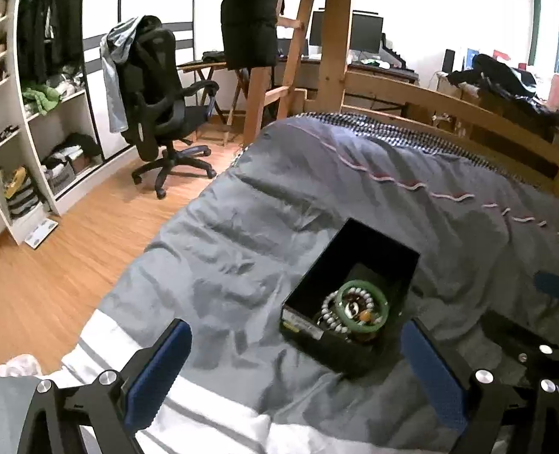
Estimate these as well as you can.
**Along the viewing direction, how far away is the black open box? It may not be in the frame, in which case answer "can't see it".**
The black open box appears at a camera distance of 31.8 centimetres.

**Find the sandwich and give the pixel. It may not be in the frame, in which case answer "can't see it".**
can't see it

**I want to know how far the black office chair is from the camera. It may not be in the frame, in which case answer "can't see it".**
The estimated depth of the black office chair from the camera is 119.4 centimetres.

